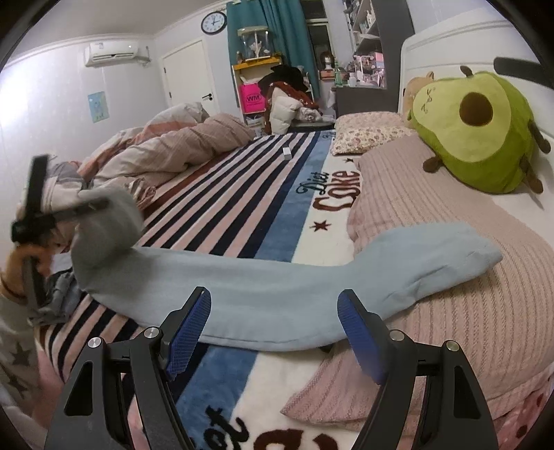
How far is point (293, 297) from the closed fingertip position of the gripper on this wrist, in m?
0.140

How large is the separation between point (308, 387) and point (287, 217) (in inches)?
13.25

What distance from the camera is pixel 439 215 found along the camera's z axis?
0.234 meters

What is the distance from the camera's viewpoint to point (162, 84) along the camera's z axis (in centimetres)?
261.8

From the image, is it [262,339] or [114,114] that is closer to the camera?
[262,339]

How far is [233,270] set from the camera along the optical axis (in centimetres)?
31.0

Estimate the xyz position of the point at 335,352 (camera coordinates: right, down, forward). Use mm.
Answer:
(66, 123, 191)

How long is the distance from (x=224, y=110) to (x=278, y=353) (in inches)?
132.51

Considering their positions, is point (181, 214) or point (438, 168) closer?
point (438, 168)

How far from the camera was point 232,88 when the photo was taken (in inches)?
100.17

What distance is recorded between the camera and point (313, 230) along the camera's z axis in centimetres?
39.5

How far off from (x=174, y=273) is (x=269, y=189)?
1.163 feet

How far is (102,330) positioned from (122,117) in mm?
3139

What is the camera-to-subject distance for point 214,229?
1.499ft

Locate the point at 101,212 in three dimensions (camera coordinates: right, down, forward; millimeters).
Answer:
(-265, -35, 251)

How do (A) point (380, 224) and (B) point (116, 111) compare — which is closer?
(A) point (380, 224)

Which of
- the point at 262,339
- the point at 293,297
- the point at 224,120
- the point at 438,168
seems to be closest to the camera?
the point at 262,339

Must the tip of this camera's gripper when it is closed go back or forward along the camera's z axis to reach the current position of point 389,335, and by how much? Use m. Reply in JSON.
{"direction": "back", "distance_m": 0.060}

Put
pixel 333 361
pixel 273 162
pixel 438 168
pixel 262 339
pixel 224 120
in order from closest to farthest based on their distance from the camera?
pixel 333 361, pixel 262 339, pixel 438 168, pixel 273 162, pixel 224 120

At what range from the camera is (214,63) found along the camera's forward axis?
7.616 feet

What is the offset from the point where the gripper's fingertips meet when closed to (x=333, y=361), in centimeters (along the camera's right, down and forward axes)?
(6.1, 9.1, 5.3)

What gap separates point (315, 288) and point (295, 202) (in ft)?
0.899

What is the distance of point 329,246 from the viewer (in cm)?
34.7

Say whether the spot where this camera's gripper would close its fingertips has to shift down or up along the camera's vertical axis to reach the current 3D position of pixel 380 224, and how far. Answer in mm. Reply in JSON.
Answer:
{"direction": "up", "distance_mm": 52}

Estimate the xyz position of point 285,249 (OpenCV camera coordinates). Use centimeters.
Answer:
(2.3, 2.5, 36.7)

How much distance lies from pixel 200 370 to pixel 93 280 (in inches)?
11.11

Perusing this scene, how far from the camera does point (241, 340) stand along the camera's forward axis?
0.228 meters
